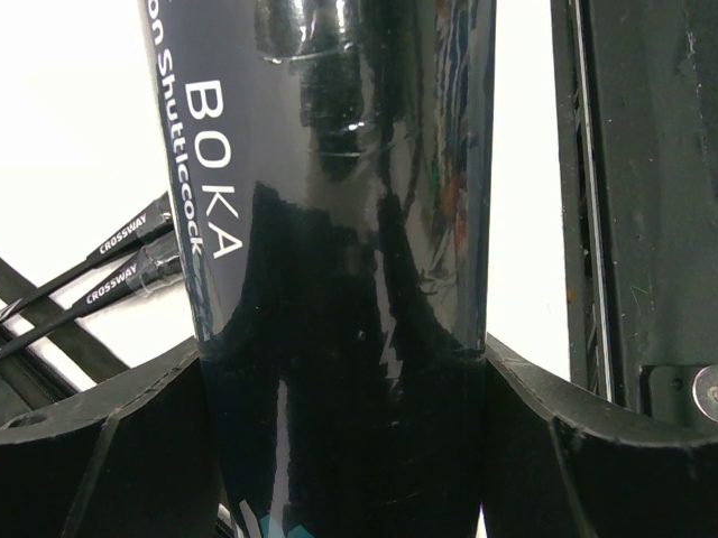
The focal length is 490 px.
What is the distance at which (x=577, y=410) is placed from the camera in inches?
3.12

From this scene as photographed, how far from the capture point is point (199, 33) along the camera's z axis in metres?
0.071

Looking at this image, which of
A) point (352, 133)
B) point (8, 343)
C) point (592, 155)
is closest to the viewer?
point (352, 133)

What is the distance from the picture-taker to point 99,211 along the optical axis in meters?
0.296

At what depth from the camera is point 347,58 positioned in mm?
68

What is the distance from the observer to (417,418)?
0.284ft

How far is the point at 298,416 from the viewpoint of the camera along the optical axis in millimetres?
85

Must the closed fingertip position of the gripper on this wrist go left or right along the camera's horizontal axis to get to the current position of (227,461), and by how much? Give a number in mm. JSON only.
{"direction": "left", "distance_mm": 25}

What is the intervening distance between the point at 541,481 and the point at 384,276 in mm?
40

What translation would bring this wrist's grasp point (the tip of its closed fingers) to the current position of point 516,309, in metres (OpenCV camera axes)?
(0.091, 0.004, 0.123)

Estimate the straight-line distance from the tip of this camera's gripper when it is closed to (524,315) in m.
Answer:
0.155

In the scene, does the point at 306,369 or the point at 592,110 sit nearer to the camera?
the point at 306,369

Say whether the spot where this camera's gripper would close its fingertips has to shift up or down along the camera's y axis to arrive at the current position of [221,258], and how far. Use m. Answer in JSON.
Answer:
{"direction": "up", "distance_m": 0.021}

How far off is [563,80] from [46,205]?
1.099 feet

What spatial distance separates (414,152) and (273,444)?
0.188ft

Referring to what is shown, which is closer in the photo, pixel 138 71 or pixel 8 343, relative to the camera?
pixel 8 343

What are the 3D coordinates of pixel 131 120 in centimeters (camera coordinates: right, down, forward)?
(-14.5, -9.5, 31.2)

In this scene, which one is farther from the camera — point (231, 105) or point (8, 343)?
point (8, 343)

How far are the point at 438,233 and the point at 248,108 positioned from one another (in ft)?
0.115

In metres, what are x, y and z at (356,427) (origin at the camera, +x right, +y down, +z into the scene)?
(0.000, 0.028, 0.084)

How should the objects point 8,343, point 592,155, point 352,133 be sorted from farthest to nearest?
point 592,155 > point 8,343 > point 352,133

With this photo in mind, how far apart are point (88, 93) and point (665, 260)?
0.373 metres

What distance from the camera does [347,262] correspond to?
0.250ft

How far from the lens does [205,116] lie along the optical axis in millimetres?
75

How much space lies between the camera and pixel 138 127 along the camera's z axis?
311mm

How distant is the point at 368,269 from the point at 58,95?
0.332 m

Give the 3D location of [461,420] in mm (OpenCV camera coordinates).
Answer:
(20, 29, 93)
